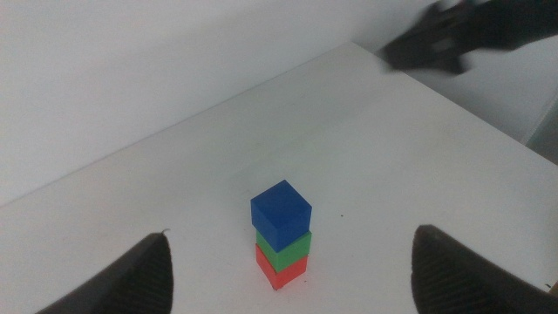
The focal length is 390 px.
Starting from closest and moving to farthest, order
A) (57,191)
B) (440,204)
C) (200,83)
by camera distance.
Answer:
(440,204) < (57,191) < (200,83)

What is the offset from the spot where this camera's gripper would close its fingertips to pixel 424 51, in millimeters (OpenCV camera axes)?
(101, -109, 177)

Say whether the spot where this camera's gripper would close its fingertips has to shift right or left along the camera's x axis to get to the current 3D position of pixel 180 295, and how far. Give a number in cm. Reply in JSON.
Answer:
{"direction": "left", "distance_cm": 14.1}

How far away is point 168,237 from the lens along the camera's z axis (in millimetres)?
587

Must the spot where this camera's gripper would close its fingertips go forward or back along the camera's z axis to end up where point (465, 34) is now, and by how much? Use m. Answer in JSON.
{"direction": "forward", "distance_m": 0.151}

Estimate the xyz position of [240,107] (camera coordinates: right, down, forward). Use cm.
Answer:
(-8.4, -10.0, 76.7)

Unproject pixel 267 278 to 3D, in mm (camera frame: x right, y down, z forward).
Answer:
(-22, 163, 538)

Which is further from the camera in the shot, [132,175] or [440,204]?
[132,175]

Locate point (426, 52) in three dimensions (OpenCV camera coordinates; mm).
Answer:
(107, -79, 295)

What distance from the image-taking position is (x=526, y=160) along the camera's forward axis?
0.659 meters

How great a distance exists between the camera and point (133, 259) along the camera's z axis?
96mm

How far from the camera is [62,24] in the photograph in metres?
0.519

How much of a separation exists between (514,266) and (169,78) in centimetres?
60.0

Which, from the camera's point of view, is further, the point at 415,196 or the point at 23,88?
the point at 415,196

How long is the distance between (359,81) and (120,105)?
45.5 centimetres

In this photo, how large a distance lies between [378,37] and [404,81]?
0.242 m

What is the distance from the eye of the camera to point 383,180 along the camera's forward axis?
2.103 ft

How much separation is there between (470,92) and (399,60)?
0.686m

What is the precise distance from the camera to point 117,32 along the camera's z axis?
1.879 ft

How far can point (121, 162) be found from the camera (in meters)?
0.687

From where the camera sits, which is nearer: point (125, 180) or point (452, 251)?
point (452, 251)

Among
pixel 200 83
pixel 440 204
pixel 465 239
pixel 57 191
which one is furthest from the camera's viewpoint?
pixel 200 83

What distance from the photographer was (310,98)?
77.9 centimetres

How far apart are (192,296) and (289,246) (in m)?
0.165

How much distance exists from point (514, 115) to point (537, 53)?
0.149m

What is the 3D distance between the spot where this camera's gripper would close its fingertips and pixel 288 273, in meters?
0.411

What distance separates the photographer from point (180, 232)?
1.943 feet
